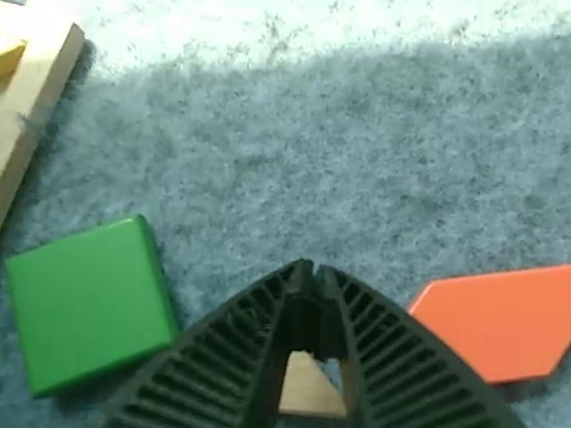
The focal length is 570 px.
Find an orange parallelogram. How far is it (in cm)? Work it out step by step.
Location: (513, 315)
Edge pixels: (513, 271), (526, 380)
Span in the image = √((526 - 513)² + (380 - 271)²) = 110 px
Real span ≈ 2.5 cm
Distance = focal length × real span / span in the image = 570 × 2.5 / 110 = 13.0 cm
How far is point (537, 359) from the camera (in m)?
0.14
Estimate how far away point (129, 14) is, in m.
0.17
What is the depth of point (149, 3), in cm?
17.1
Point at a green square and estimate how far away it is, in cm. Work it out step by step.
Location: (88, 302)
Edge pixels: (69, 235), (110, 374)
Span in the image = √((110 - 69)² + (374 - 235)²) = 145 px
Real span ≈ 3.5 cm
Distance = focal length × real span / span in the image = 570 × 3.5 / 145 = 13.8 cm
